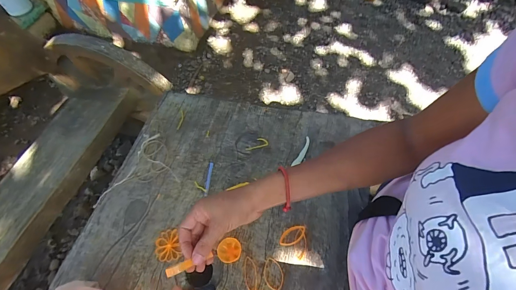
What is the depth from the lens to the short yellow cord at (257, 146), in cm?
72.8
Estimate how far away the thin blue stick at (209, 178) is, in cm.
68.7
